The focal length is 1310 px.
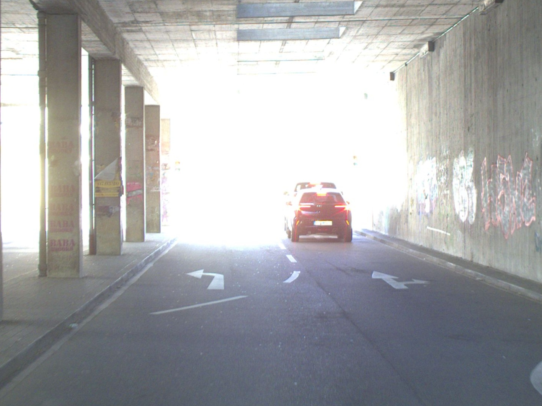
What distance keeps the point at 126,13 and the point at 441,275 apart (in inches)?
301

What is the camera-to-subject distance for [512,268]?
23186mm

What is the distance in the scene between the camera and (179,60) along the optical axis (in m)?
34.0

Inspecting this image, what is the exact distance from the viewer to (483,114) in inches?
1026

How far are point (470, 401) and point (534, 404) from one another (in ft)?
1.53

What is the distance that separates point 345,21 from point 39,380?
58.1 feet

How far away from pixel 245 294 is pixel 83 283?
2.33 meters

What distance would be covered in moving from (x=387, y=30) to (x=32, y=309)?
50.7ft

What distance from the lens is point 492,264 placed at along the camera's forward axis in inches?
982

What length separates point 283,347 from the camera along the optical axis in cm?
1252

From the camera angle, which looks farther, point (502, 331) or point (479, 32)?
point (479, 32)

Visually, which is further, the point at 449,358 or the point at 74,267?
the point at 74,267

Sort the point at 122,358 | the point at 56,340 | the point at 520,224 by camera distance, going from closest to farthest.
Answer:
1. the point at 122,358
2. the point at 56,340
3. the point at 520,224

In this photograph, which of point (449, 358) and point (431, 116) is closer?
point (449, 358)

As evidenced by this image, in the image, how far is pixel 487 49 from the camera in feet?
83.8

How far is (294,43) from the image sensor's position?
30.4m

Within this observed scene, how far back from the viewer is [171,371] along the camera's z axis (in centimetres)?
1079

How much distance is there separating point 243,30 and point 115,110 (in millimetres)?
3240

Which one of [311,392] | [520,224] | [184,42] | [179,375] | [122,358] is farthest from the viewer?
[184,42]

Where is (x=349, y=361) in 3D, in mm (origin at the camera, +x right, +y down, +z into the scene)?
(692, 1389, 11599)

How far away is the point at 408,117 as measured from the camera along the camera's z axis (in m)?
38.5

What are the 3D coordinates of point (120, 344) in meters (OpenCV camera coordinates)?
(-1.46, 1.36, 12.66)

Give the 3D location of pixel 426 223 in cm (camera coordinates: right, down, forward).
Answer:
(410, 53, 3458)
